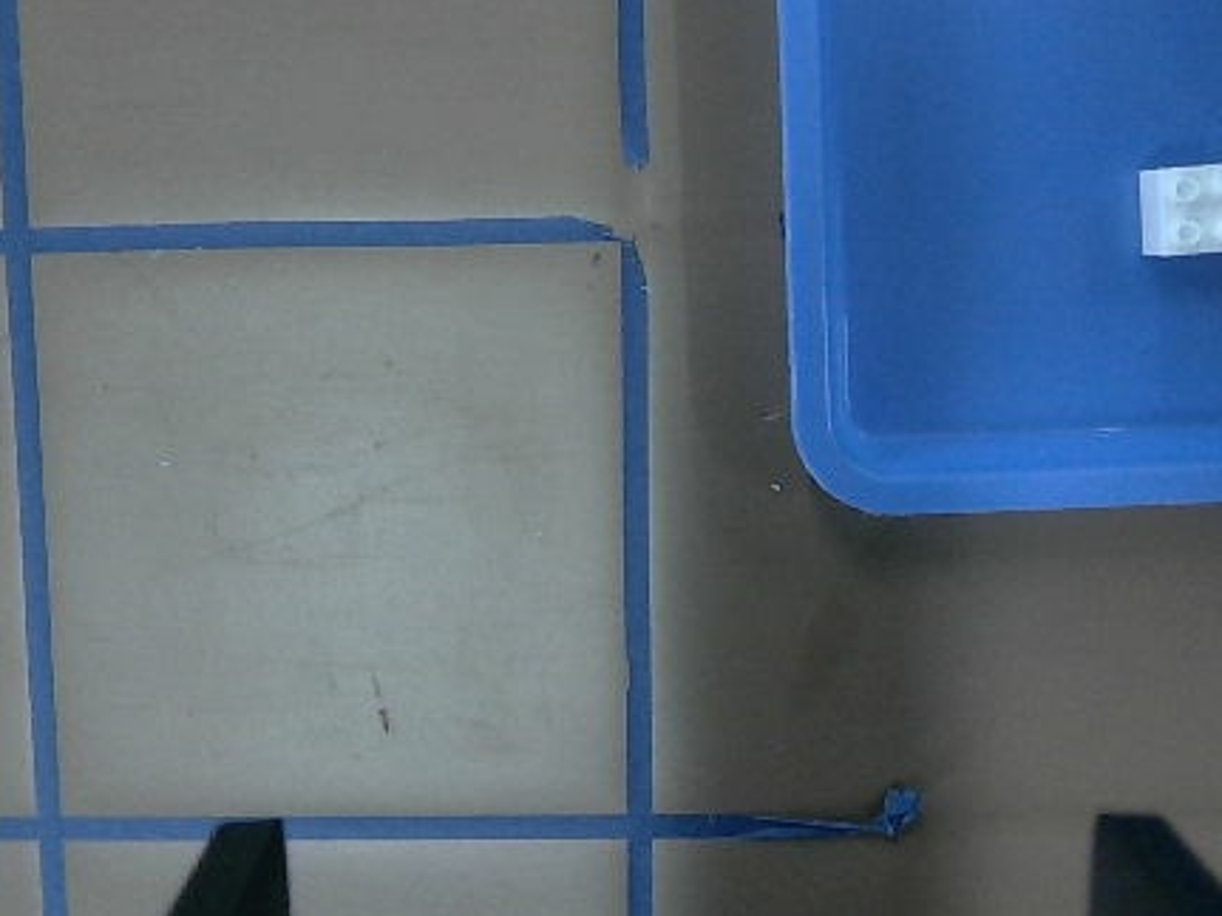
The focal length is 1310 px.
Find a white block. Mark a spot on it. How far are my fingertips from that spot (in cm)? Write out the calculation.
Where the fingertips would meet: at (696, 831), depth ≈ 16.0 cm
White block: at (1195, 205), depth ≈ 47.7 cm
Forward = object depth - fingertip depth = 47.7 - 16.0 = 31.7 cm
Right of the fingertips ≈ 20.6 cm
Down from the fingertips ≈ -11.3 cm
Straight-line distance = sqrt(forward^2 + right^2 + down^2) = sqrt(31.7^2 + 20.6^2 + (-11.3)^2) = 39.5 cm
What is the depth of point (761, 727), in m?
0.524
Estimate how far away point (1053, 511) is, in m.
0.511
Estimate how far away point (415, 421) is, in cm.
51.6
